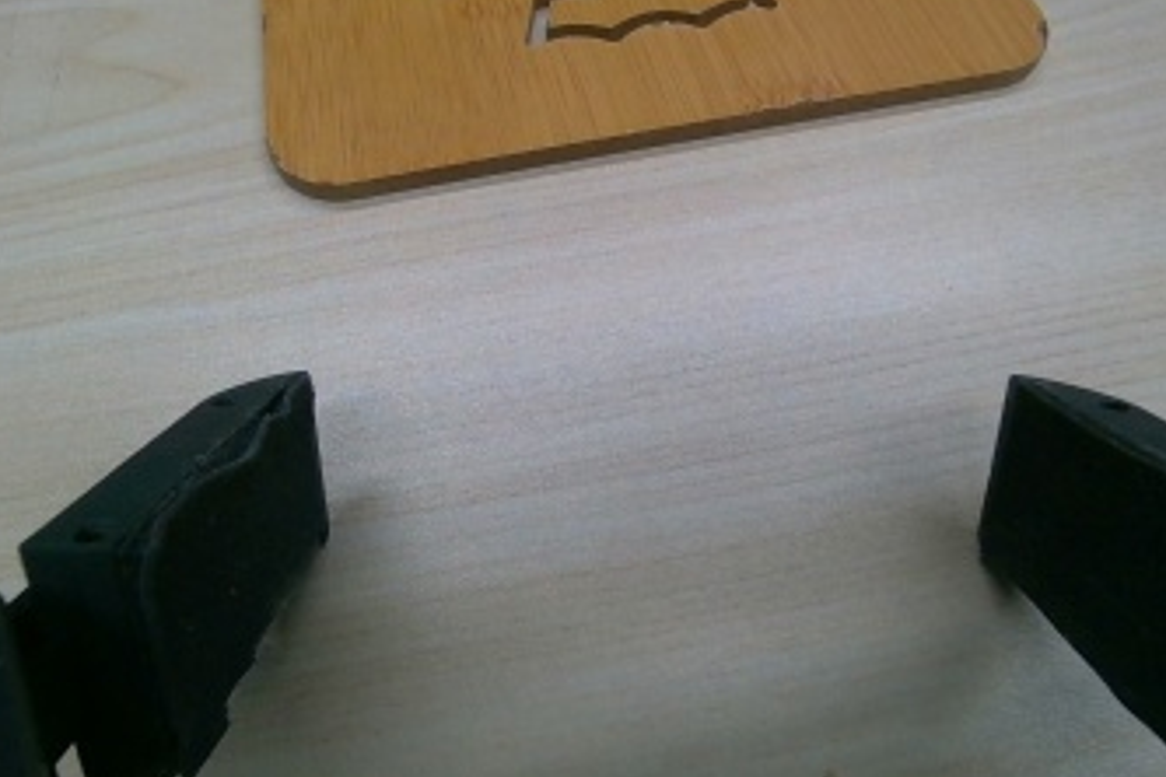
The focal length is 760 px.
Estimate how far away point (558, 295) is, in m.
0.119
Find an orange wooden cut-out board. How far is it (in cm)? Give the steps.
Location: (463, 64)
Edges: (267, 75), (1024, 75)
Size in pixels = 1024 - 267 = 757 px
Actual size: about 13.8 cm
Depth = focal length * actual size / size in pixels = 760 * 13.8 / 757 = 13.9 cm
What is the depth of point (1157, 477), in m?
0.066
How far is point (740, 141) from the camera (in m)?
0.133
